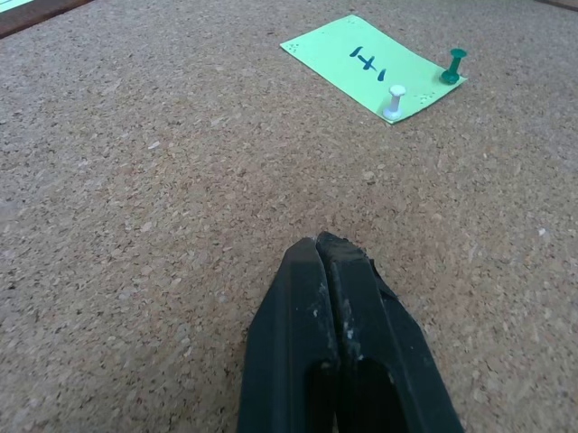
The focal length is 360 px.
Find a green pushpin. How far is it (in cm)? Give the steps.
Position in the image: (450, 76)
Opposite edges: (447, 83), (461, 49)
Span in the image = √((461 − 447)² + (83 − 49)²) = 37 px
Physical span ≈ 1.7 cm
Distance from the camera = focal length × physical span / span in the image = 360 × 1.7 / 37 = 16.5 cm
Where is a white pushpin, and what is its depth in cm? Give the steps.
Position in the image: (392, 113)
Opposite edges: (391, 120), (397, 85)
Span in the image = √((397 − 391)² + (120 − 85)²) = 36 px
Physical span ≈ 1.4 cm
Distance from the camera = focal length × physical span / span in the image = 360 × 1.4 / 36 = 14.0 cm
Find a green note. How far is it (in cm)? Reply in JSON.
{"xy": [348, 51], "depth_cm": 17.1}
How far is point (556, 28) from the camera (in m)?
0.20
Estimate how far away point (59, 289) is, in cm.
9.5
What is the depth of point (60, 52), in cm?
15.8
